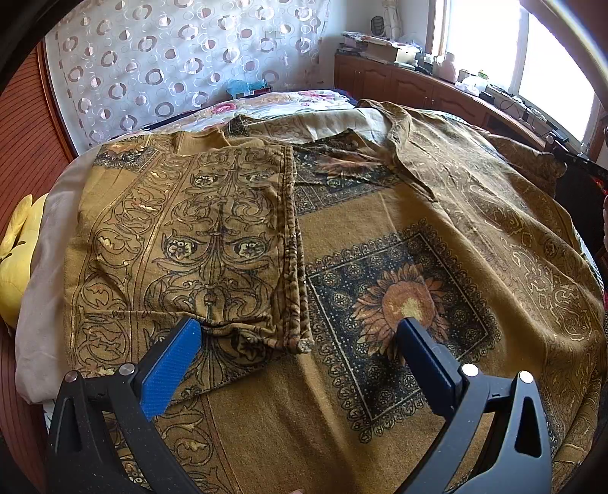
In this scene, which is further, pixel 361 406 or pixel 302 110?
pixel 302 110

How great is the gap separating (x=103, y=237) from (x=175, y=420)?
10.2cm

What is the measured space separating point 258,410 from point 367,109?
325 millimetres

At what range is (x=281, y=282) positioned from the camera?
4.67 inches

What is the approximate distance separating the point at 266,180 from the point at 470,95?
4.693ft

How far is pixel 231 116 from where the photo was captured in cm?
95.2

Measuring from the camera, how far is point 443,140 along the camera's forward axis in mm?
238

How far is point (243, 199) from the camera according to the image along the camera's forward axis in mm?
153

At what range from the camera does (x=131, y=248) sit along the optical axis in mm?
109

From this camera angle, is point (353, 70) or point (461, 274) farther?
point (353, 70)

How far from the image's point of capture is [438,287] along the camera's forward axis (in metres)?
0.12

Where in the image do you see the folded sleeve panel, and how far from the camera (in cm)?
(190,243), 12.8 cm

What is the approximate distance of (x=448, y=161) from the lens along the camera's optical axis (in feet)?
0.66

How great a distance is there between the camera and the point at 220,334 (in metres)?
0.10

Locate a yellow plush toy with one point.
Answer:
[15,274]

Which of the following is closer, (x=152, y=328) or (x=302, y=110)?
(x=152, y=328)

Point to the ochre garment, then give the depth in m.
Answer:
(380, 304), 0.114 m

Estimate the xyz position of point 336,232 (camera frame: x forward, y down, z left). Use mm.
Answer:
(141, -14, -23)

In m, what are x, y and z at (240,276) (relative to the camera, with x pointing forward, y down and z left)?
(0.120, 0.011, 0.030)

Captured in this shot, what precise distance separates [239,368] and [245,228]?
8.1 cm
